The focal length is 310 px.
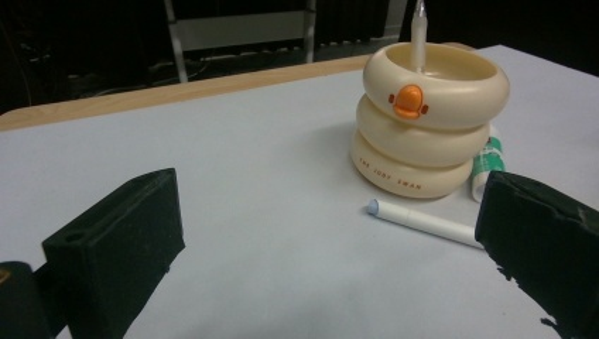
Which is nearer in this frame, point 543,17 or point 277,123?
point 277,123

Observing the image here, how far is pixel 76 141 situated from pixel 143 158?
0.076m

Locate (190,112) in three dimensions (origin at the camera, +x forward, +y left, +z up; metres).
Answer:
(0.345, 0.123, 0.065)

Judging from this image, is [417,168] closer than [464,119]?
No

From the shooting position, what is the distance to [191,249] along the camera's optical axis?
0.672 ft

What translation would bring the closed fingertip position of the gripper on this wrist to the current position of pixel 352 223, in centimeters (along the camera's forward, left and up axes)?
(11.4, -2.9, -3.2)

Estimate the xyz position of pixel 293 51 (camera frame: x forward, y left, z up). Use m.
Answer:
(2.224, 0.048, 0.862)

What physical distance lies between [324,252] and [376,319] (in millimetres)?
52

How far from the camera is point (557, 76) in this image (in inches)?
18.75

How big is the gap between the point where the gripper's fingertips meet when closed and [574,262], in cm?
7.0

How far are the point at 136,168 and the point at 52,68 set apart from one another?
1.587 m

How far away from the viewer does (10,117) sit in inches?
14.09

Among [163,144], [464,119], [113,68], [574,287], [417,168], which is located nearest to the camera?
[574,287]

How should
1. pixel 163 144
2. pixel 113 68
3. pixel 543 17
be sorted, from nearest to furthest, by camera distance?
pixel 163 144
pixel 543 17
pixel 113 68

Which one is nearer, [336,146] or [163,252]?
[163,252]

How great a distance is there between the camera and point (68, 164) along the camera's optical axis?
0.266 meters

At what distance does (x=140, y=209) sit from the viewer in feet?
0.227

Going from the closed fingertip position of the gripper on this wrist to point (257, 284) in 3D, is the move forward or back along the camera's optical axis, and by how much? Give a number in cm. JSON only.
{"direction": "forward", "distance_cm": 7.4}

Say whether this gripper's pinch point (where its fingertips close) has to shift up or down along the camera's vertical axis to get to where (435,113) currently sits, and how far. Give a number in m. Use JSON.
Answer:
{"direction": "up", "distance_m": 0.043}

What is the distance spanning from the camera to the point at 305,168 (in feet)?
0.903

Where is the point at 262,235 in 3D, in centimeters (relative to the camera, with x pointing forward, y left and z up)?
(21.6, 2.7, -4.6)

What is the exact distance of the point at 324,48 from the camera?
2.401 m

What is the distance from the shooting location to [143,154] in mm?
281

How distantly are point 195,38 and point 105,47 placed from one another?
0.430 metres

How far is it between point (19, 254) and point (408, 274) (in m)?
0.250

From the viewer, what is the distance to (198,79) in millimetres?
1827

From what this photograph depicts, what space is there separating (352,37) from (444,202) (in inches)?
99.62
